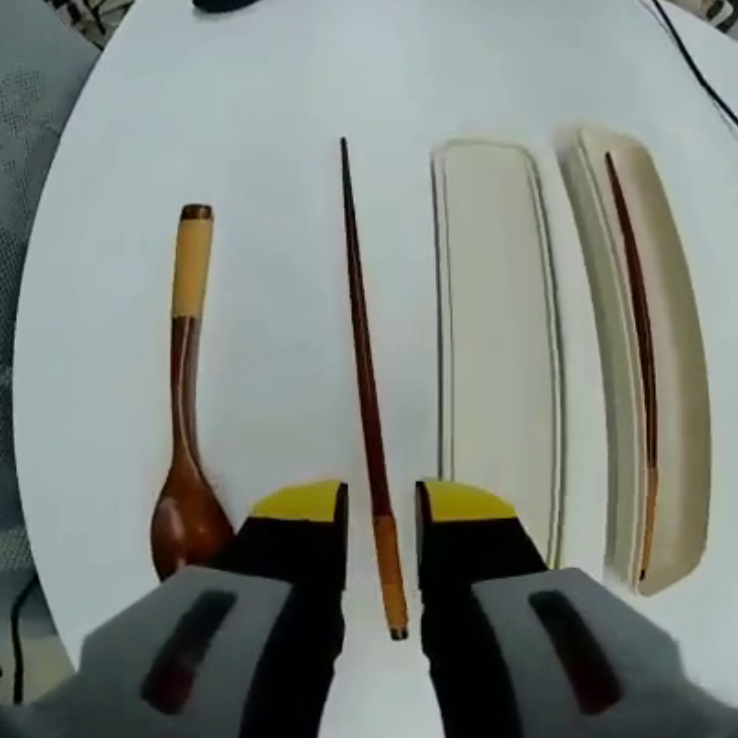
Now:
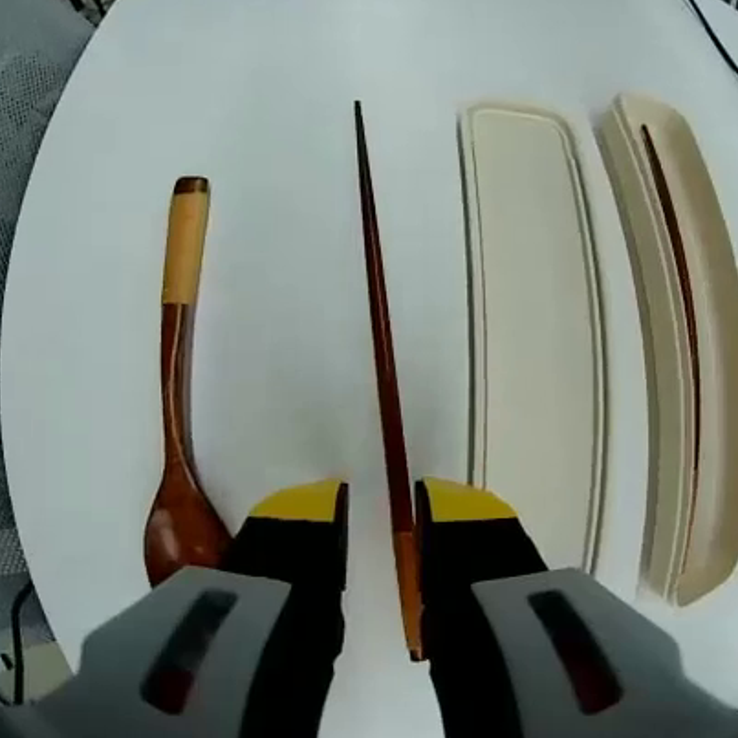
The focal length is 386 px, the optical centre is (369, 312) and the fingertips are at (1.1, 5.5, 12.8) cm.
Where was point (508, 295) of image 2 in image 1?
[473, 317]
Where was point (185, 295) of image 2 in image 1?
[193, 310]
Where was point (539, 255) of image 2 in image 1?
[502, 279]
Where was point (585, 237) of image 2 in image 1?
[545, 260]
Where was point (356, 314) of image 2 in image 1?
[340, 333]
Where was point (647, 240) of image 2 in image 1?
[605, 263]
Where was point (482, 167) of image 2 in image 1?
[452, 199]
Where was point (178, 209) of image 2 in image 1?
[185, 233]
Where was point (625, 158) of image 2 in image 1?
[585, 186]
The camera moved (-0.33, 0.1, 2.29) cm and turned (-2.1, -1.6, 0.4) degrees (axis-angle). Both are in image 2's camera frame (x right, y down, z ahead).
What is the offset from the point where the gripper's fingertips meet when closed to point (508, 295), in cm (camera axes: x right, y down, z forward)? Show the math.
Same point in image 1: (473, 317)
Lens distortion: too large to triangulate
Depth by eye ≈ 14.1 cm
Right of the camera ≈ 5.3 cm
Down from the camera ≈ -0.7 cm
From the fingertips = (right, down, depth) - fingertips = (5.3, -0.7, 14.1) - (1.1, 5.5, 12.8) = (4.2, -6.2, 1.3) cm
Between the fingers? no
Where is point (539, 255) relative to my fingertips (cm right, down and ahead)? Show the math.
Same point in image 1: (502, 279)
Lens distortion: too large to triangulate
Depth by eye ≈ 14.5 cm
Right of the camera ≈ 6.9 cm
Down from the camera ≈ -2.3 cm
From the fingertips = (right, down, depth) - fingertips = (6.9, -2.3, 14.5) - (1.1, 5.5, 12.8) = (5.8, -7.8, 1.7) cm
Between the fingers? no
